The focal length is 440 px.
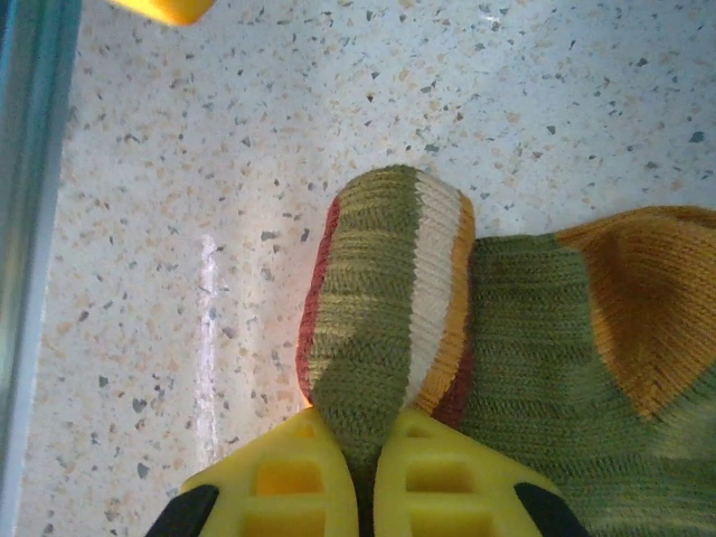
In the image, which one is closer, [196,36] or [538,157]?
[538,157]

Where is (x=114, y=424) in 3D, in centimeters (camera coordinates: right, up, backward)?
(-6.6, -4.1, -11.7)

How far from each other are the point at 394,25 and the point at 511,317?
0.100 meters

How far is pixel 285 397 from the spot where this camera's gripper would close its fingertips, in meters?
0.030

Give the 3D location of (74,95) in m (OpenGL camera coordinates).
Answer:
(-0.095, 0.059, -0.145)

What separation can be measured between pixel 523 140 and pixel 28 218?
0.153 meters

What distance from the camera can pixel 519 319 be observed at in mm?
112

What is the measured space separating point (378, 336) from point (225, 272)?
0.206 feet

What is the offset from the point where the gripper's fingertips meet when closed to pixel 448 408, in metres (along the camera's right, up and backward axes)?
(0.019, 0.003, -0.007)

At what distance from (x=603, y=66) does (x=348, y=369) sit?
121 mm

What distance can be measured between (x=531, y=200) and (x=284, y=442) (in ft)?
0.300

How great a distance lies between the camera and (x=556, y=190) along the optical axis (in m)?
0.122

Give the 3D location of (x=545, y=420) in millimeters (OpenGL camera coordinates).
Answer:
(45, -35, -105)

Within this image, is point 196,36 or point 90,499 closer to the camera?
point 90,499

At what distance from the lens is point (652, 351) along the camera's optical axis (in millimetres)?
103

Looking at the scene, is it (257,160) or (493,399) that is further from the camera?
(257,160)

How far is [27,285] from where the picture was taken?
13.0cm

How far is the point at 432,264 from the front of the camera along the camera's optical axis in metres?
0.086

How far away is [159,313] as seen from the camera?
12.4 cm

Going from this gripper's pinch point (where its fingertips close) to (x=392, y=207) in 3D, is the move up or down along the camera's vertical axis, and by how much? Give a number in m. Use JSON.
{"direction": "up", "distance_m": 0.047}

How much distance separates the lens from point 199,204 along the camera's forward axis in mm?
131

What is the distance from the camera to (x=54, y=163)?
0.456ft

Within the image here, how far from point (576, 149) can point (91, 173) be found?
14.8cm

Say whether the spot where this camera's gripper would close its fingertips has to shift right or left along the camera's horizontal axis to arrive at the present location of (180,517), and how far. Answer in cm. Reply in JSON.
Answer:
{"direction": "left", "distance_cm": 2.4}

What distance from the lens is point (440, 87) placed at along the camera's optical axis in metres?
0.134
